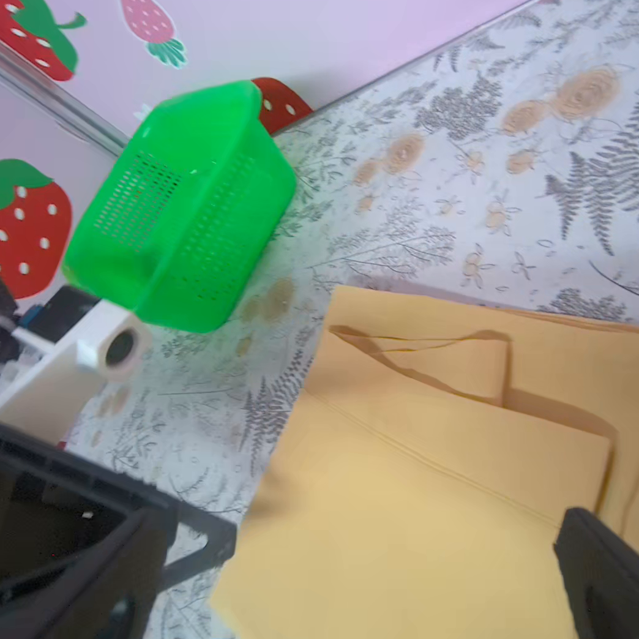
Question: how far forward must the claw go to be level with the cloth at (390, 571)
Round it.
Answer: About 3 inches.

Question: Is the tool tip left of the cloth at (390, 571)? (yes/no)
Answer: Yes.

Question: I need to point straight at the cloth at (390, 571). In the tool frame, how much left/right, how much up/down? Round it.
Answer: Right 1 inch, down 5 inches.

